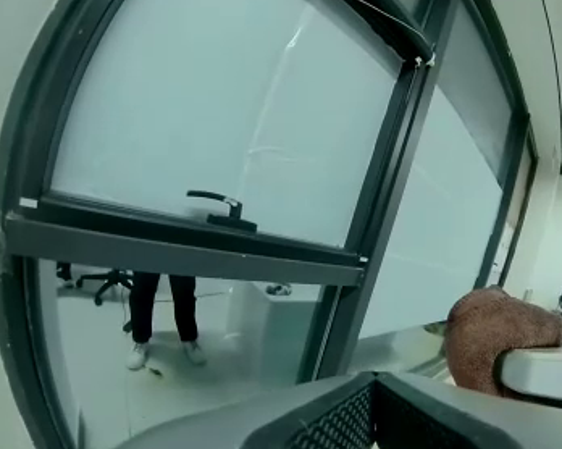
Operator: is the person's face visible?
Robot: no, just their legs and feet
Operator: Which is at less depth: point column 344, row 289 or point column 504, row 173?
Robot: point column 344, row 289
Operator: What margin of depth does point column 422, row 226 have over the point at pixel column 496, row 333? Round it.
Robot: 37 inches
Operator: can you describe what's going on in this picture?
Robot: it's a tilted, wide-angle view of a dark-framed window or glass partition with pale panels. through the clear lower part you can see someone's legs in dark pants and light shoes, with part of an office chair nearby. a fuzzy brown thing and a dark mesh-like object are in the lower right.
Operator: How much distance separates the camera from point column 482, row 356? Round it.
Robot: 4 inches
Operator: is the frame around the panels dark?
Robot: yes, it's dark
